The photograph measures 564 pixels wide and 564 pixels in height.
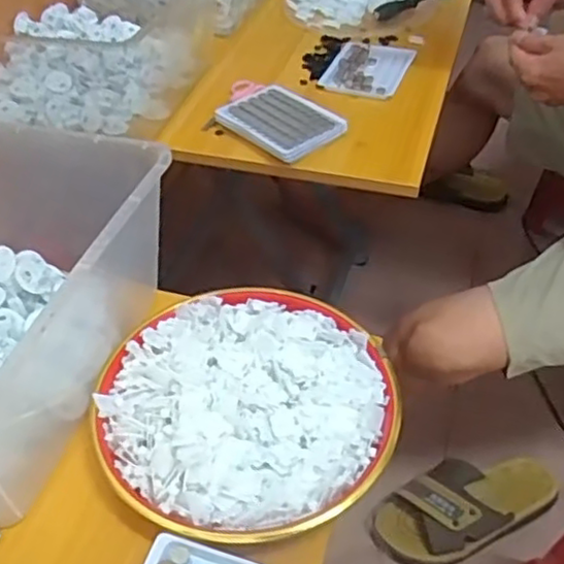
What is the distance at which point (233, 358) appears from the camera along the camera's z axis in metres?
0.512

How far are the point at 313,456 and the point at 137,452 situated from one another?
121 mm

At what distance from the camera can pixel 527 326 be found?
0.752 meters

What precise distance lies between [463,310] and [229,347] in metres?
0.339

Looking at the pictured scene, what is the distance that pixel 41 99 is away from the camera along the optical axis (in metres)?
0.816

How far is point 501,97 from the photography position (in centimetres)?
114.4

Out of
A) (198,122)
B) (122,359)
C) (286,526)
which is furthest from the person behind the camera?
(198,122)

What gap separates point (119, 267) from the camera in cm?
60.4

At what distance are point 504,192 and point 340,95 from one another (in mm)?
684

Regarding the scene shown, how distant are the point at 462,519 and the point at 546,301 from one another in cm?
32.7

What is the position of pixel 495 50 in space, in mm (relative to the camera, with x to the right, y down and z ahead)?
(348, -382, 1143)

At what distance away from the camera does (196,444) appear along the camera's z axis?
17.89 inches

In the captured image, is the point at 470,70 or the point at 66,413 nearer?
the point at 66,413

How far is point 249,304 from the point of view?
55.5cm

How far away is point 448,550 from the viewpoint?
0.920 meters

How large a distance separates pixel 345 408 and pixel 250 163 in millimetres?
364

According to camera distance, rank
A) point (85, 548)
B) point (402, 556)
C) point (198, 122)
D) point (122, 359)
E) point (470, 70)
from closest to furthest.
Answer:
point (85, 548) < point (122, 359) < point (198, 122) < point (402, 556) < point (470, 70)

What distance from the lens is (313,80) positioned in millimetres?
872

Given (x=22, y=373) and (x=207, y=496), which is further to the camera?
(x=22, y=373)

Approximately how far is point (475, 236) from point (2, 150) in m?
0.996

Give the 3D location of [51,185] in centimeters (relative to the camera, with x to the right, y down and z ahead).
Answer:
(-23.4, -9.8, 67.3)

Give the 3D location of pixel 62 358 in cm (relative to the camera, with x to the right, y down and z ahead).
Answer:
(-17.2, 6.0, 52.2)

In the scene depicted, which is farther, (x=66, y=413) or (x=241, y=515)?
(x=66, y=413)
